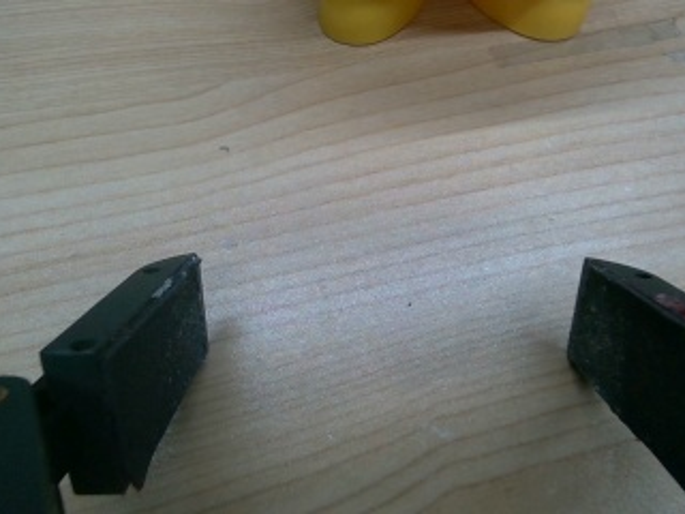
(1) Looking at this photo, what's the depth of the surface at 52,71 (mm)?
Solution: about 143 mm
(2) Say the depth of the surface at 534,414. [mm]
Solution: about 96 mm
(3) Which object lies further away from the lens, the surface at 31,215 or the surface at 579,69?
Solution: the surface at 579,69
